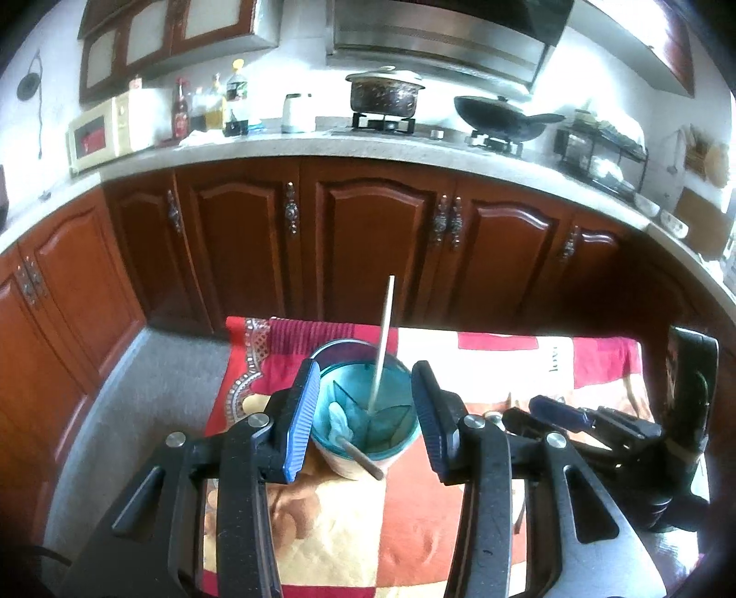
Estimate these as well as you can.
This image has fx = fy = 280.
Query: Guess how far the pale spoon at <338, 421> is from the lens.
A) 23.9 in
B) 52.3 in
C) 5.0 in
D) 11.0 in
Result: D
Query: Guess how far the teal divided utensil holder at <391, 396> is from the lens.
A) 16.6 in
B) 11.4 in
C) 7.8 in
D) 24.1 in
Result: B
Query: Guess how far the patterned tablecloth at <414, 529> is from the lens.
A) 15.0 in
B) 9.6 in
Result: B
Query: Guess how far the spot at <477, 221> is from the lens.
A) 16.3 in
B) 27.9 in
C) 81.5 in
D) 47.7 in
Result: B
Query: Guess how far the spot at <402, 97> is from the lens.
A) 26.1 in
B) 95.3 in
C) 49.9 in
D) 182.0 in
Result: A
Query: Guess how far the spot at <520, 394> is from the lens.
A) 48.8 in
B) 27.6 in
C) 15.7 in
D) 8.9 in
Result: C
Query: Need to know the nearer one: the spot at <226, 458> or the spot at <455, 519>.
A) the spot at <455, 519>
B) the spot at <226, 458>
Result: B
